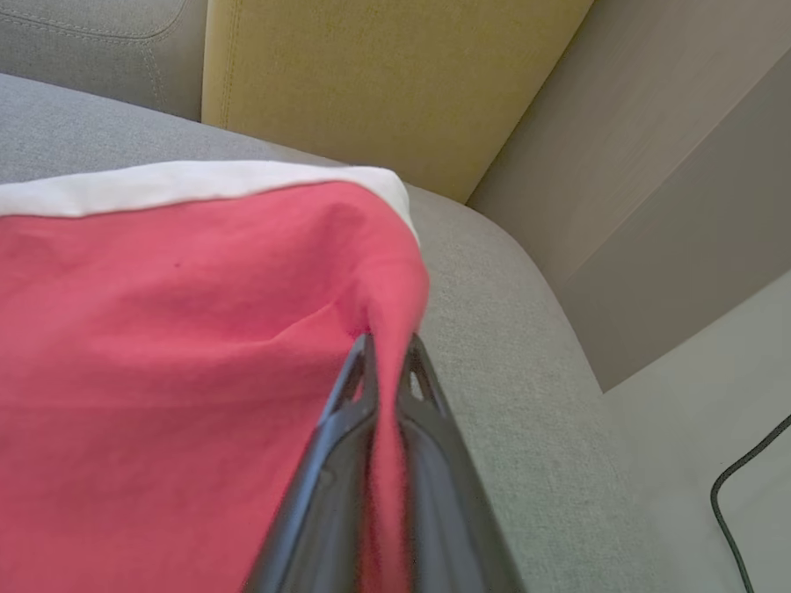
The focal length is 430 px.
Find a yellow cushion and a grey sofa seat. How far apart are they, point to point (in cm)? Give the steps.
Yellow cushion: pixel (383, 58), depth ~ 35.9 cm
Grey sofa seat: pixel (86, 25), depth ~ 37.4 cm
Difference across the image ~ 26.9 cm
Depth difference = 37.4 - 35.9 = 1.5 cm
Total distance = sqrt(difference across the image**2 + depth difference**2) = sqrt(26.9**2 + 1.5**2) = 26.9 cm
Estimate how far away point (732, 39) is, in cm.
27.0
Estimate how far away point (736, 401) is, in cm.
47.0
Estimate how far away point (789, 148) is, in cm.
30.0
